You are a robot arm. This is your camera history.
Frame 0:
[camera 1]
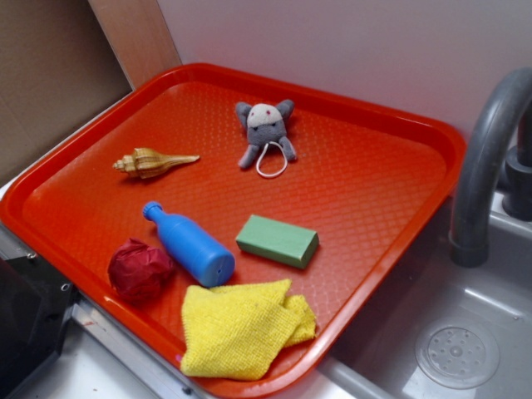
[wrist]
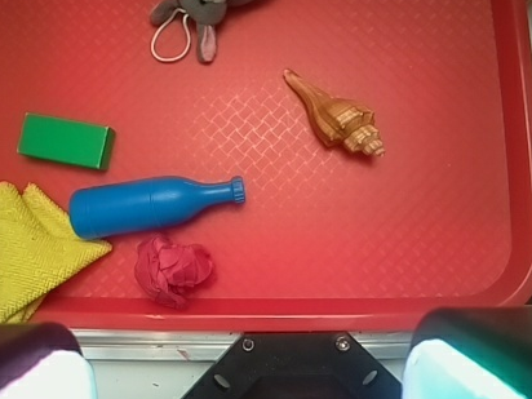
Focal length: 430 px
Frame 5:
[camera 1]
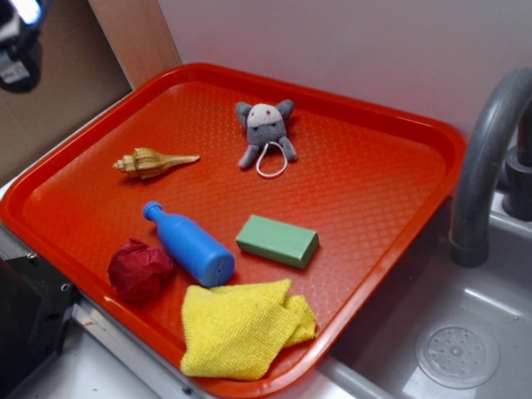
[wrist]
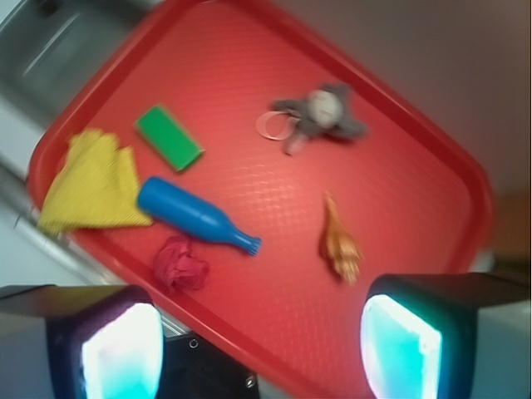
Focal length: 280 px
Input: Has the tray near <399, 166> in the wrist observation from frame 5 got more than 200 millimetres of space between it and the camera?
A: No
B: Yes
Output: B
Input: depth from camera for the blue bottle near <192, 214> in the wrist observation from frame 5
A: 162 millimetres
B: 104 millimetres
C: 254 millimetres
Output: C
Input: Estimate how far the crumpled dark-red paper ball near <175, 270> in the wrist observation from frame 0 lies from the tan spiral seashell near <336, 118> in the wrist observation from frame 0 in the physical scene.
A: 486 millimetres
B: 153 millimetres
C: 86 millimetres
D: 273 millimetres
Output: B
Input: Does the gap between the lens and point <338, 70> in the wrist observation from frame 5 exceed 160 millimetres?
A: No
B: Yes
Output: B
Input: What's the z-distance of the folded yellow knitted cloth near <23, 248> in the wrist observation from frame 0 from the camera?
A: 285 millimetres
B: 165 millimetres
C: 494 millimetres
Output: A
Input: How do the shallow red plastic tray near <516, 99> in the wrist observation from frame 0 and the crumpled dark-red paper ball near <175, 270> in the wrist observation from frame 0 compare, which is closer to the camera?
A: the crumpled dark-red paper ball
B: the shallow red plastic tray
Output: A
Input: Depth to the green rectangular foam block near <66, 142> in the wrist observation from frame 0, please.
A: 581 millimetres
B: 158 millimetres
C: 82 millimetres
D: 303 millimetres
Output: D
